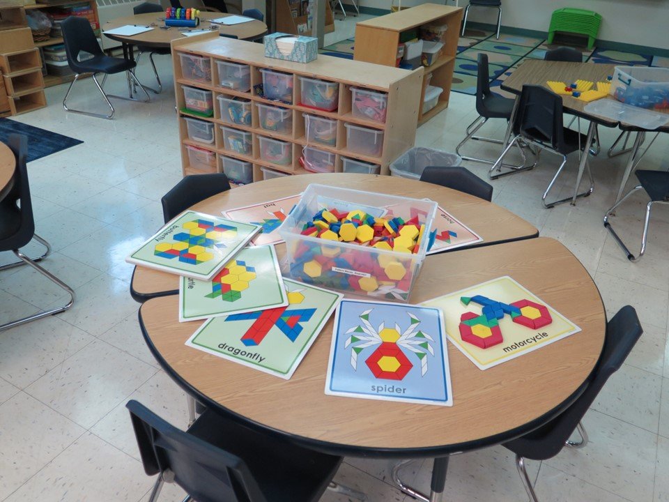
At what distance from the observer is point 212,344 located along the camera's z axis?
4.87 ft

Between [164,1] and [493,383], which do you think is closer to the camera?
[493,383]

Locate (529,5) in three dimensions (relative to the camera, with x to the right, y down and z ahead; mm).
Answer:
(3331, -4190, 8977)

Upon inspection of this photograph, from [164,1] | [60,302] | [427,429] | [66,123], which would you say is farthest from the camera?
[164,1]

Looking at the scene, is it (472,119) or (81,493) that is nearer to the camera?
(81,493)

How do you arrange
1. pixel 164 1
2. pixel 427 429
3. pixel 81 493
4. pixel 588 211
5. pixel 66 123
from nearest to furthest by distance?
pixel 427 429 → pixel 81 493 → pixel 588 211 → pixel 66 123 → pixel 164 1

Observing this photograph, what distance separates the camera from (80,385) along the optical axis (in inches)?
92.0

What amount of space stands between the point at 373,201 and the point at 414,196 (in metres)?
0.30

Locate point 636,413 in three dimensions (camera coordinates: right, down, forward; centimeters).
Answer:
(134, 72, 233)

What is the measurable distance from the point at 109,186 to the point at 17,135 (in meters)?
1.46

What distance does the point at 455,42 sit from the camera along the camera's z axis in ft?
18.1

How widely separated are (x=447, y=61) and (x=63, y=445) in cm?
495

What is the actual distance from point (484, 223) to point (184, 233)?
1.21 meters

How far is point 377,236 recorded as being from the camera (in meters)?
1.84

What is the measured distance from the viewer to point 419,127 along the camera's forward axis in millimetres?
5352

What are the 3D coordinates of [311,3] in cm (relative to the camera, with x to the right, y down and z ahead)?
(-32, -354, 752)

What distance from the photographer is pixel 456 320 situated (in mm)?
1619

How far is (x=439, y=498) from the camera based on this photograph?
5.54 feet

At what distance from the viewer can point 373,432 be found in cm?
126

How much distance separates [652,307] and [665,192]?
0.75 metres

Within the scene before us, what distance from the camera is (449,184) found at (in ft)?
8.41

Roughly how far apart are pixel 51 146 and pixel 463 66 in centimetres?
537

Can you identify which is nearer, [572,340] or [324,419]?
[324,419]
